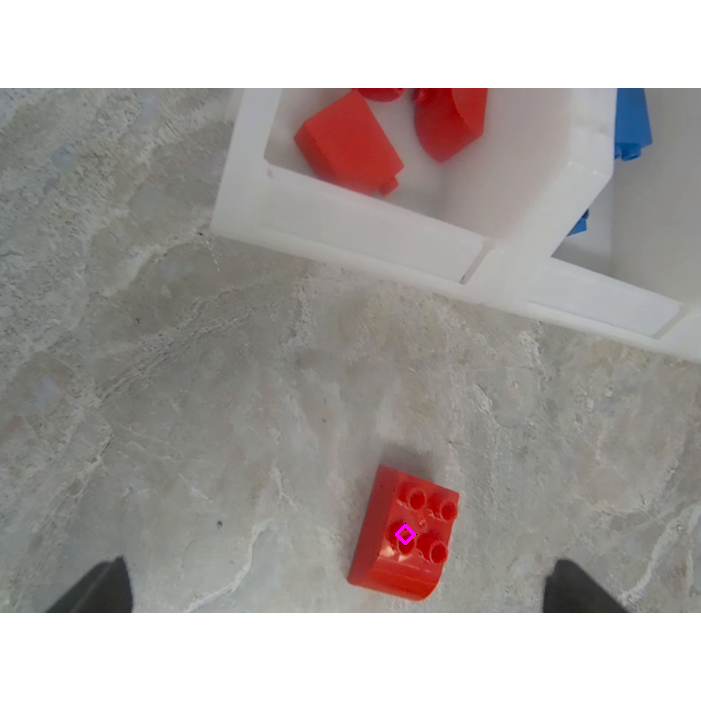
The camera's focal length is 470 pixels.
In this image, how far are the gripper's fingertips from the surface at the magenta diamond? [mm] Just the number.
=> 106
